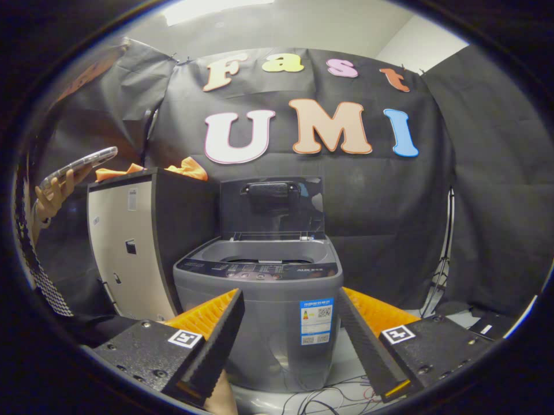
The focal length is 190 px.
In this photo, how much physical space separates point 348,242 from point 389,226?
210 millimetres

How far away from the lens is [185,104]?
70.9 cm

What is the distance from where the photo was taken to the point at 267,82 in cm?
69.7

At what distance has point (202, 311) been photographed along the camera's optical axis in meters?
0.10

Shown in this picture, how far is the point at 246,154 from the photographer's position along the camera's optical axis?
689mm

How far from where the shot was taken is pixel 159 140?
72.5 centimetres

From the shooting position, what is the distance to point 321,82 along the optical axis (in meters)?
0.70

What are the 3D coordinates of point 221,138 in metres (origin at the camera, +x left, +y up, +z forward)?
(0.225, 0.317, 0.691)

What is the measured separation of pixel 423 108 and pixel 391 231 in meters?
0.83

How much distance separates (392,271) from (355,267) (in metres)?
0.21

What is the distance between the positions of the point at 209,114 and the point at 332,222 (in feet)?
2.44

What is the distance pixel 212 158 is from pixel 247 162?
147 millimetres

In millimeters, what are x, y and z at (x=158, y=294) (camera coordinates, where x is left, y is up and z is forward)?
(269, -214, 313)

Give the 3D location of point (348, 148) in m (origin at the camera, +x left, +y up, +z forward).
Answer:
(-0.281, 0.274, 0.690)

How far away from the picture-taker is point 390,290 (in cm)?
73.8

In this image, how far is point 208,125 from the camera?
2.292 feet

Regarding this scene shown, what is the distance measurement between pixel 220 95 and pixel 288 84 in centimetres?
31.8

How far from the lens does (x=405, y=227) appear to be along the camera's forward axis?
2.378 ft
